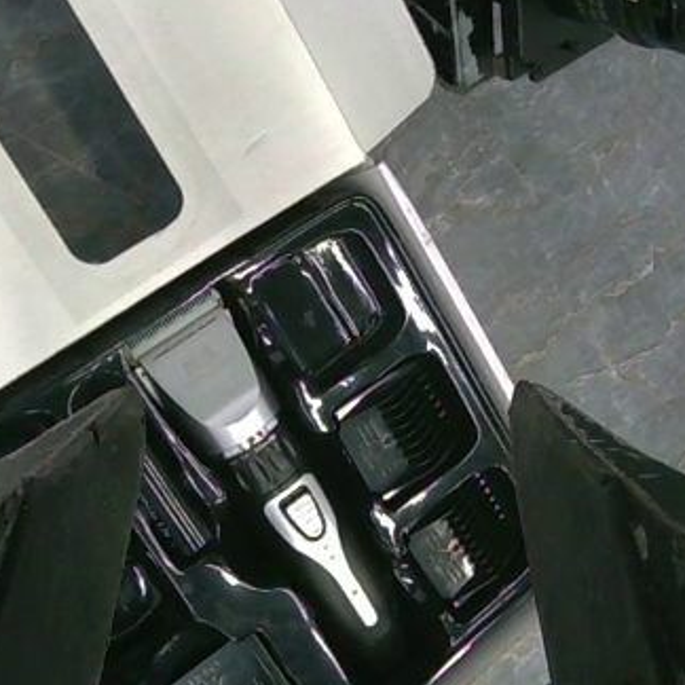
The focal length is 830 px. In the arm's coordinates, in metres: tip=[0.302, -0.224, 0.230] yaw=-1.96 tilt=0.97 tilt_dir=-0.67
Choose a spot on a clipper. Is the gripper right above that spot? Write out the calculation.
Clipper: at (284, 466)
Going straight down, the gripper lands at: (159, 368)
Gap right in the picture ≈ 0.047 m
Gap up in the picture ≈ -0.039 m
Picture right, in the arm's axes = (cos(yaw), sin(yaw)) = (cos(-1.96), sin(-1.96)) = (-0.379, -0.925)
Picture up, in the arm's axes = (-sin(yaw), cos(yaw)) = (0.925, -0.379)
Move = gap right × picture right + gap up × picture up = 0.047 × (-0.379, -0.925) + (-0.039) × (0.925, -0.379) = (-0.054, -0.029) m
New position = tip + move = (0.302, -0.224) + (-0.054, -0.029) = (0.248, -0.253) m
Distance to move = √((-0.054)² + (-0.029)²) = 0.061 m
Lined up (within 0.02 m)? 0.061 ≥ 0.02, so no
